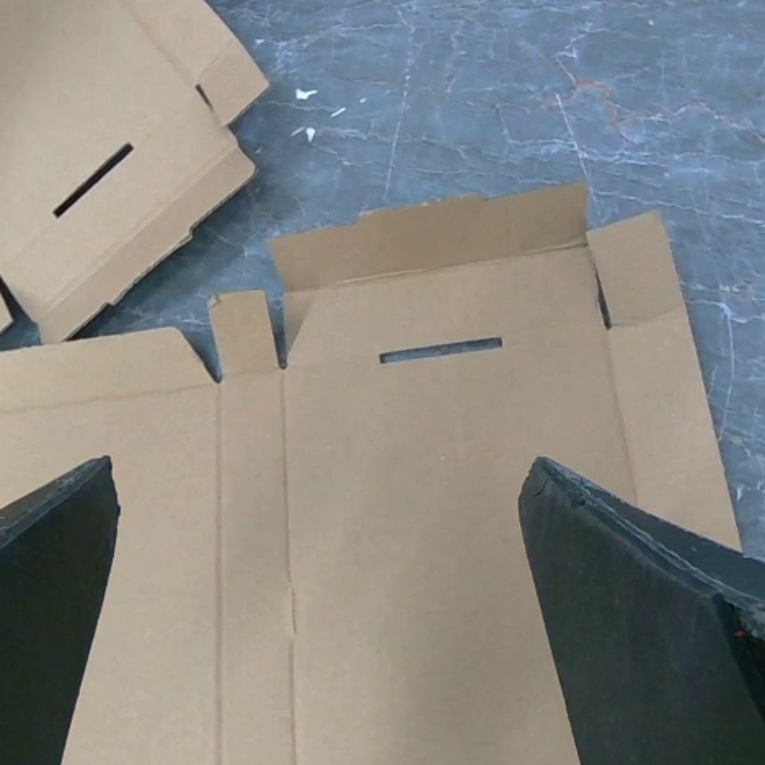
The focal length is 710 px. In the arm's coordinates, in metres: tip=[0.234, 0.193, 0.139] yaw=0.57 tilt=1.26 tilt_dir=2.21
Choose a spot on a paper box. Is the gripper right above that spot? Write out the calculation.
Paper box: pixel (320, 648)
Where the gripper would land: (385, 558)
Gap right in the image ≈ -0.025 m
Gap up in the image ≈ -0.033 m
Image right, in the arm's axes = (cos(yaw), sin(yaw)) = (cos(0.57), sin(0.57)) = (0.842, 0.540)
Image up, in the arm's axes = (-sin(yaw), cos(yaw)) = (-0.540, 0.842)
Move = gap right × image right + gap up × image up = -0.025 × (0.842, 0.540) + (-0.033) × (-0.540, 0.842) = (-0.003, -0.041) m
Target = tip + move = (0.234, 0.193) + (-0.003, -0.041) = (0.231, 0.152) m
Distance to move = √((-0.003)² + (-0.041)²) = 0.041 m
Lined up (within 0.02 m)? 0.041 ≥ 0.02, so no
